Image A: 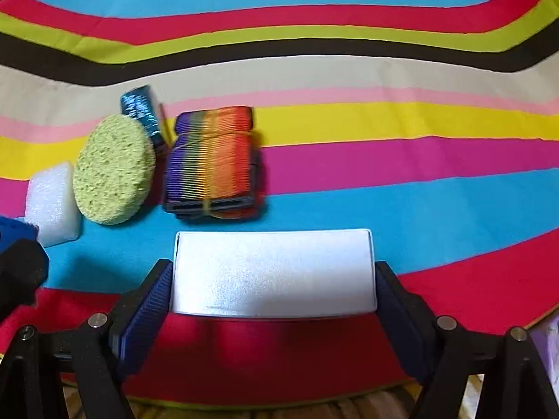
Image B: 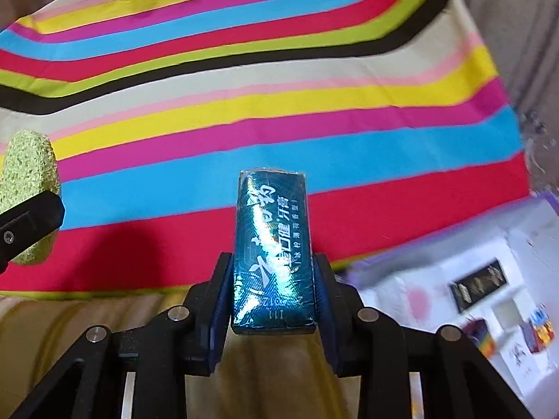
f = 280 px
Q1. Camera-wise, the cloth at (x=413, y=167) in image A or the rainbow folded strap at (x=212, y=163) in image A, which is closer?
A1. The rainbow folded strap.

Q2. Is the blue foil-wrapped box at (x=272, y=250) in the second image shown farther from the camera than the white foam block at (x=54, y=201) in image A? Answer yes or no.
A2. No.

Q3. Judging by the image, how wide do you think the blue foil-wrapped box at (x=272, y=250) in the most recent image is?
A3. 3.1 centimetres.

